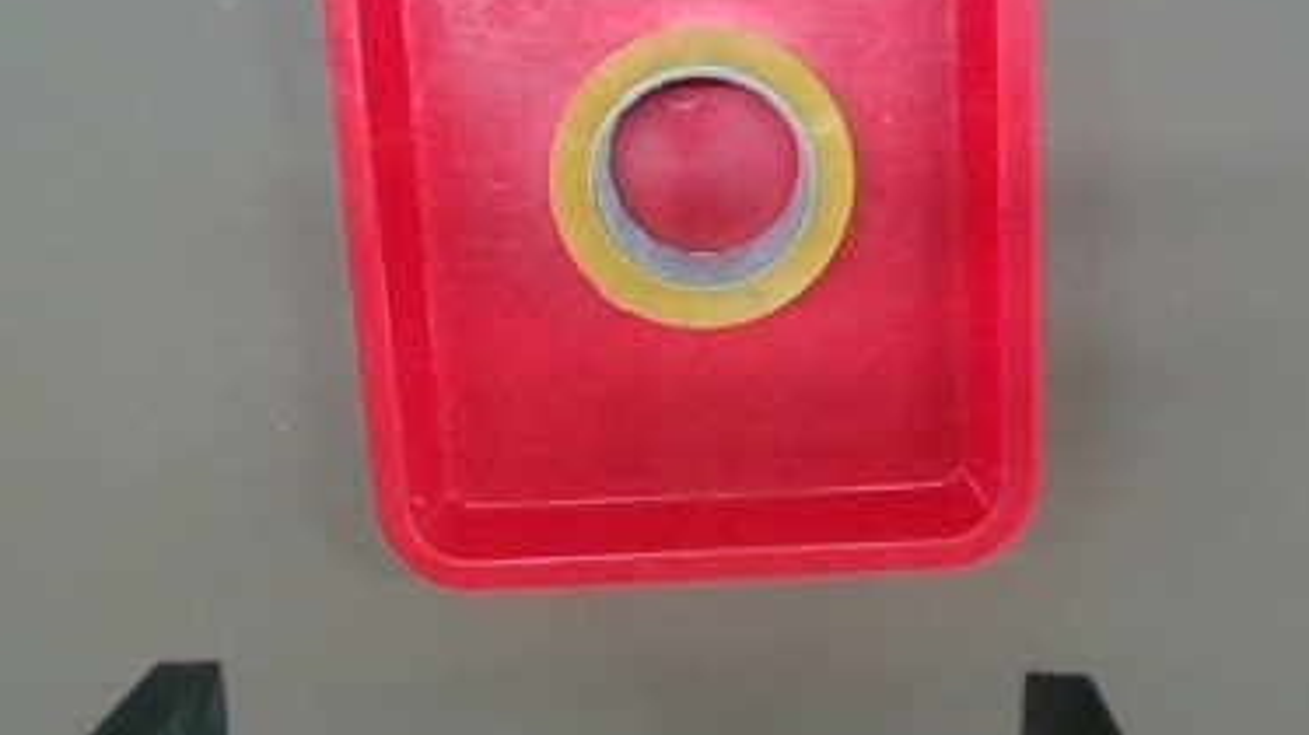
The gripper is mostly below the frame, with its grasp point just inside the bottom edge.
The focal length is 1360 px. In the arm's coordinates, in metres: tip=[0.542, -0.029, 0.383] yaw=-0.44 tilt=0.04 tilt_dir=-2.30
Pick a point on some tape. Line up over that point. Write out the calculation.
Tape: pixel (666, 285)
Spot straight below the gripper: (700, 215)
Gap right in the image ≈ -0.012 m
Gap up in the image ≈ -0.019 m
Image right, in the arm's axes = (cos(yaw), sin(yaw)) = (cos(-0.44), sin(-0.44)) = (0.905, -0.426)
Image up, in the arm's axes = (-sin(yaw), cos(yaw)) = (0.426, 0.905)
Move = gap right · image right + gap up · image up = -0.012 · (0.905, -0.426) + (-0.019) · (0.426, 0.905) = (-0.019, -0.012) m
Target = tip + move = (0.542, -0.029) + (-0.019, -0.012) = (0.523, -0.041) m
Distance to move = √((-0.019)² + (-0.012)²) = 0.022 m
Already lined up (within 0.02 m)? 0.022 ≥ 0.02, so no
